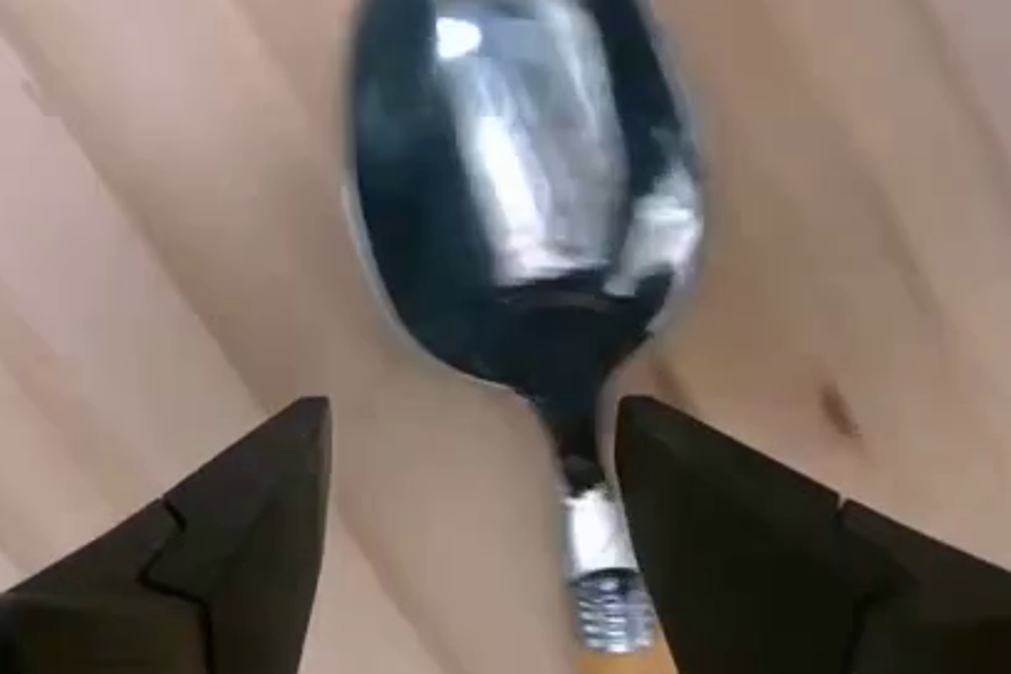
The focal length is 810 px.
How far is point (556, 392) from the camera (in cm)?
10.2
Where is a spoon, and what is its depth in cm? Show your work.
Position in the image: (524, 149)
Edges: (372, 272), (692, 272)
Apparent size = 692 - 372 = 320 px
True size ~ 4.0 cm
Depth = focal length * true size / apparent size = 810 * 4.0 / 320 = 10.1 cm
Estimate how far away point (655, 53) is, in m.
0.095
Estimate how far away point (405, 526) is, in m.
0.120
